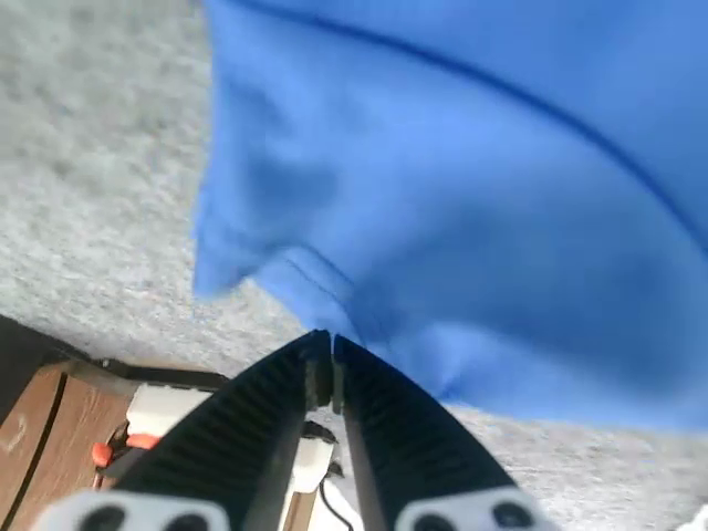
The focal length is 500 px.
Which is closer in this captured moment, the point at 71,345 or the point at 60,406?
the point at 71,345

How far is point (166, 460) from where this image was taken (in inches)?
3.30

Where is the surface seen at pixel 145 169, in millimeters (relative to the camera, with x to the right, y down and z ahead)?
(-49, -21, 111)

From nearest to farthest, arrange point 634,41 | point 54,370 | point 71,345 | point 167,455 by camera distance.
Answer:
point 634,41
point 167,455
point 71,345
point 54,370

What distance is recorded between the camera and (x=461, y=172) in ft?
0.30

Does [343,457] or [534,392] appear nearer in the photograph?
[534,392]

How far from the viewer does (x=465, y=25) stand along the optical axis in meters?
0.07

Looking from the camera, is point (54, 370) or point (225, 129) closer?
point (225, 129)

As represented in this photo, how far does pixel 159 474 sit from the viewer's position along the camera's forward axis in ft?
0.27

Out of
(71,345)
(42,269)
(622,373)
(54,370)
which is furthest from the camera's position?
(54,370)

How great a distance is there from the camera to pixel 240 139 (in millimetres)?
97

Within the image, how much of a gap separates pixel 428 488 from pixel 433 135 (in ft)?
0.19

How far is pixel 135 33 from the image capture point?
0.269 feet

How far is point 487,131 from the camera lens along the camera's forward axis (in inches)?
3.23

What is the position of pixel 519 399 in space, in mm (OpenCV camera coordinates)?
(49, 42, 157)

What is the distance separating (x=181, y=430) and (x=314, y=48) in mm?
70

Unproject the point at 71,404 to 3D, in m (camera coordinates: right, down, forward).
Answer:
(-0.163, 0.077, 0.278)

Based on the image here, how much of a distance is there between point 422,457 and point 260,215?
62mm

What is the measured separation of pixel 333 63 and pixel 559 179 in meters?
0.04

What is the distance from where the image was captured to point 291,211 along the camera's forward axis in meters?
0.11

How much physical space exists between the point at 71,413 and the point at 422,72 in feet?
0.95

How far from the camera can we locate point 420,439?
0.09 meters

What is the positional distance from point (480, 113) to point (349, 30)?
0.079 ft
